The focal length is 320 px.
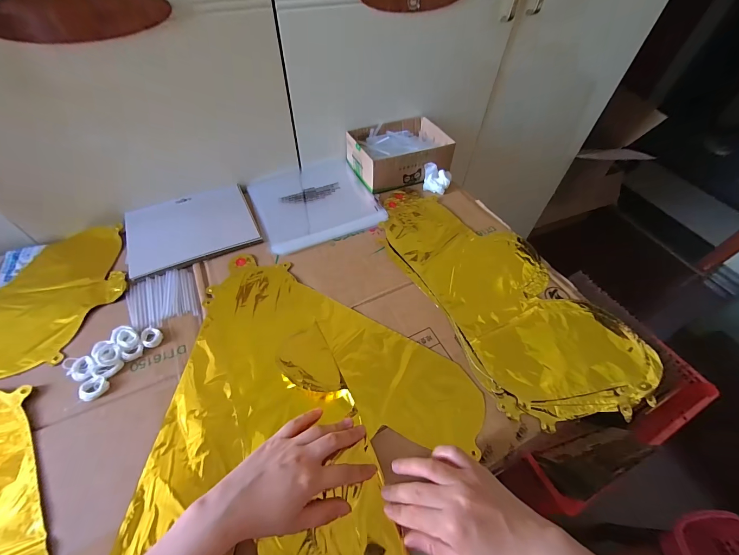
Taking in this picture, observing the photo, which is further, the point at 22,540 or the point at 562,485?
the point at 562,485

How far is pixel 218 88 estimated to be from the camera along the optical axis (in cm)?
55.5

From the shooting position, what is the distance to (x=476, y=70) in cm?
68.1

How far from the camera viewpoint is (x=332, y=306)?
17.78 inches

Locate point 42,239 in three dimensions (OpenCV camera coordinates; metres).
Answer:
(-0.563, -0.065, 0.542)

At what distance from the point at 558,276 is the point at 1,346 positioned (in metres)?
0.788

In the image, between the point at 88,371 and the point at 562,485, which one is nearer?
the point at 88,371

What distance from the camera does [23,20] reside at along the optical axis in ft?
1.169

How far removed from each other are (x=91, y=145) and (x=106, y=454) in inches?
17.82

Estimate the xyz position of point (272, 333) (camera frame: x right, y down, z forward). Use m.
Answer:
(-0.129, 0.075, 0.421)

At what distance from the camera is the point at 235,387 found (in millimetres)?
380

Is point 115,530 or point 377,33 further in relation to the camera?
point 377,33

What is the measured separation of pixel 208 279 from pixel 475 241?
437 millimetres

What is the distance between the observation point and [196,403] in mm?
367

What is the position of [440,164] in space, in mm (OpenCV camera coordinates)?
(144, -228, 636)

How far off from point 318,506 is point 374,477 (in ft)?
0.203

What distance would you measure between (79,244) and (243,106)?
1.257ft

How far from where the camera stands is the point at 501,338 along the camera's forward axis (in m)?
0.439

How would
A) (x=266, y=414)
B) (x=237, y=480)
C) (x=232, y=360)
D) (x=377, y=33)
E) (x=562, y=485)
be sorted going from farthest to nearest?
1. (x=377, y=33)
2. (x=562, y=485)
3. (x=232, y=360)
4. (x=266, y=414)
5. (x=237, y=480)

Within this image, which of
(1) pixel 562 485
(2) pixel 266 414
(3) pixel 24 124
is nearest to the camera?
(2) pixel 266 414

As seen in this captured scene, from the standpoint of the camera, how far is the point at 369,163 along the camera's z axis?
1.899 feet

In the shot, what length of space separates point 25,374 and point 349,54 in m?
0.759

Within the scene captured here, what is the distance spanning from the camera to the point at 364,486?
328mm
